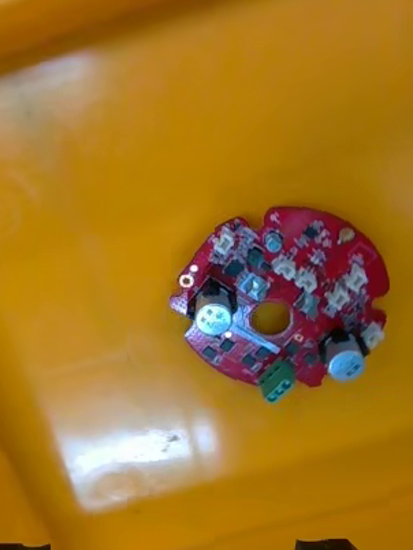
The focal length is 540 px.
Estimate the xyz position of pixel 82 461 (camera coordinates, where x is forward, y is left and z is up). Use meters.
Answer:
(0.271, 0.064, -0.097)

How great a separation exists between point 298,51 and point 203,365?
141 millimetres

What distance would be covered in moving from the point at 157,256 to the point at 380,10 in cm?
12.7

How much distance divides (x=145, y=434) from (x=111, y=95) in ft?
0.53

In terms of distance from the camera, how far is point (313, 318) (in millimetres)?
236

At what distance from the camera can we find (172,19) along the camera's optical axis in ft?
0.66

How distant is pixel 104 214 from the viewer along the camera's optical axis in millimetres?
226

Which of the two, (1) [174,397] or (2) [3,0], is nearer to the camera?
(2) [3,0]

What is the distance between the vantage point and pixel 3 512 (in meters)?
0.25

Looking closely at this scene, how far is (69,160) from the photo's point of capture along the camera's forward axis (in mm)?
217

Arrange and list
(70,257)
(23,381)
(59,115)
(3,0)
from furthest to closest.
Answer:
(23,381) > (70,257) > (59,115) > (3,0)

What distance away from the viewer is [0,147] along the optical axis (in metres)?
0.21

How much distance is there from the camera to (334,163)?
22.7 centimetres

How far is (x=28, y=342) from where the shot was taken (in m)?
0.24

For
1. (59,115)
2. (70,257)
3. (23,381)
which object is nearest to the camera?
(59,115)

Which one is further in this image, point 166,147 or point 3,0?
point 166,147

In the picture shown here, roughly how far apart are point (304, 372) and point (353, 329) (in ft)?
0.10

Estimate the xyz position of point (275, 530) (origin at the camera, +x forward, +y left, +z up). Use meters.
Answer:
(0.294, -0.039, -0.143)

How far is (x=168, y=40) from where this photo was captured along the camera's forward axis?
20.5 cm

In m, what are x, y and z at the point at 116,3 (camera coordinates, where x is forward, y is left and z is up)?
(0.180, 0.030, 0.089)

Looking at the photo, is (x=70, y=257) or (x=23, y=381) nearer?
(x=70, y=257)

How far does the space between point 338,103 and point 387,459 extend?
184mm

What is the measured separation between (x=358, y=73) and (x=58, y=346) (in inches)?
6.79
